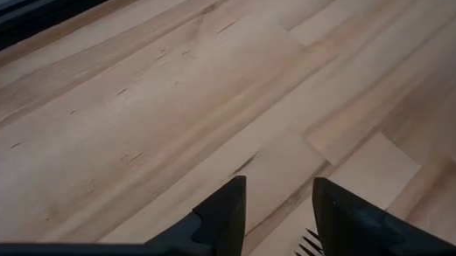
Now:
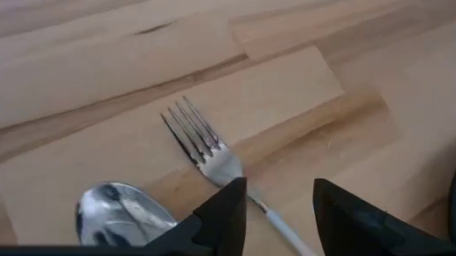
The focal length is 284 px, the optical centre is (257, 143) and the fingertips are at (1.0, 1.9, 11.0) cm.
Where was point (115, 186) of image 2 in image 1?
out of view
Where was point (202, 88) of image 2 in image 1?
[303, 207]
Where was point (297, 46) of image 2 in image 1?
[364, 138]
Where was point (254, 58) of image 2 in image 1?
[334, 162]
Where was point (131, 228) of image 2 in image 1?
out of view
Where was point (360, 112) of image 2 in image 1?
[441, 181]
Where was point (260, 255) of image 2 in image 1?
out of view
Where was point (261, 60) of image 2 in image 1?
[340, 162]
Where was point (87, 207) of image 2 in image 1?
out of view
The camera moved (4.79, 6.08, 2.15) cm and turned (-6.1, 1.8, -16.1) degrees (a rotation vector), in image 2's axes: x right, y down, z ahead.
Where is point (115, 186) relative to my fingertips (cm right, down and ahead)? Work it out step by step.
Same point in image 1: out of view, so can't triangulate
Depth by eye ≈ 13.0 cm
Right of the camera = (x − centre x) × depth ÷ focal length = (115 − 257) × 13.0 ÷ 284 = -6.5 cm
Down from the camera = (y − centre y) × depth ÷ focal length = (186 − 143) × 13.0 ÷ 284 = 2.0 cm
From the fingertips = (right, down, depth) − fingertips = (-6.5, 2.0, 13.0) − (1.0, 1.9, 11.0) = (-7.5, 0.1, 2.0) cm
Between the fingers? no
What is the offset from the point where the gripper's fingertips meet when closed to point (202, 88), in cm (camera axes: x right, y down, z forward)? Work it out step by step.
Same point in image 1: (303, 207)
Lens distortion: small
Without the rotation = (303, 207) rotated by (6.1, -1.8, 16.1) degrees = (278, 185)
Disparity in y = 185 − 88 = 97 px
Pixels from centre = 185 − 143 = 42 px
Depth = (focal length × move down − pixels from centre × move ahead) ÷ disparity = (284 × 6.08 − 42 × 2.15) ÷ 97 = (1726.72 − 90.3) ÷ 97 = 1636.42 ÷ 97 = 16.9 cm
Right of the camera = (x − centre x) × depth ÷ focal length = (202 − 257) × 16.9 ÷ 284 = -3.3 cm
Down from the camera = (y − centre y) × depth ÷ focal length = (88 − 143) × 16.9 ÷ 284 = -3.3 cm
From the fingertips = (right, down, depth) − fingertips = (-3.3, -3.3, 16.9) − (1.0, 1.9, 11.0) = (-4.3, -5.2, 5.9) cm
Between the fingers? no
